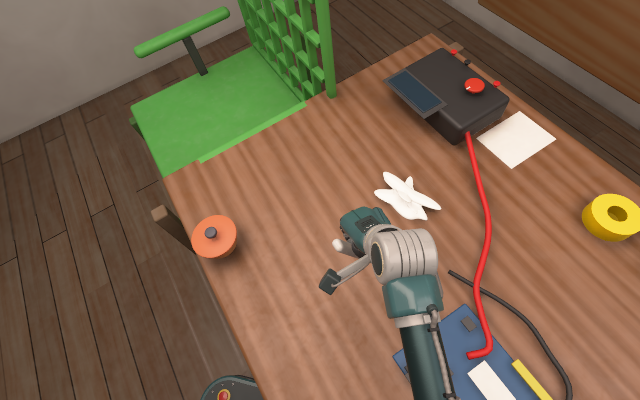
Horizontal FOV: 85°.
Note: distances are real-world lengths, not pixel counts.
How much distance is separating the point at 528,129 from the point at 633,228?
1.243 ft

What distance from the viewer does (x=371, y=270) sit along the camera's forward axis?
0.91 m

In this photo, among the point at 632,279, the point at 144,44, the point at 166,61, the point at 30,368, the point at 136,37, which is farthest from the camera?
the point at 166,61

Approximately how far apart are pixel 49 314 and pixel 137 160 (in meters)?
0.94

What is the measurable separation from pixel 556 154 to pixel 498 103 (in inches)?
8.84

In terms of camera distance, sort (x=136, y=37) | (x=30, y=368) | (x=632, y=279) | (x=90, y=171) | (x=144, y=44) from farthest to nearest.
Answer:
(x=136, y=37) > (x=90, y=171) > (x=30, y=368) > (x=144, y=44) > (x=632, y=279)

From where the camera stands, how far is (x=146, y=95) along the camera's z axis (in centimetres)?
242.0

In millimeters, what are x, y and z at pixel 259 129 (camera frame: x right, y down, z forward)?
(-205, -239, 1182)

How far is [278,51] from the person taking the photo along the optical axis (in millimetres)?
1484

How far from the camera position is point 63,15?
202.6 centimetres

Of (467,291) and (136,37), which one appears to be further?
(136,37)

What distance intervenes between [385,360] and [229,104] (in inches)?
49.86

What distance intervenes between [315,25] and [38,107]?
6.486 ft

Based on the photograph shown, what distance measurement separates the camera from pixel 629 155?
1801 mm

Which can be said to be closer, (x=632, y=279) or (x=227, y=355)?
(x=632, y=279)

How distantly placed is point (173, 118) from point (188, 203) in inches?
27.62

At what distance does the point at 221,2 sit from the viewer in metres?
2.45

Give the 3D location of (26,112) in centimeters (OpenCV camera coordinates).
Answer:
(-193.4, -57.7, 229.5)

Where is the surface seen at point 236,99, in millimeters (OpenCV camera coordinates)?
(-386, -464, 1608)

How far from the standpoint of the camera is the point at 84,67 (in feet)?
7.50

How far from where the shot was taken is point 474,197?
3.202ft

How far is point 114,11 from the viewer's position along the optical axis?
2.15 m

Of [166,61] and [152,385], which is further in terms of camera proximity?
[166,61]
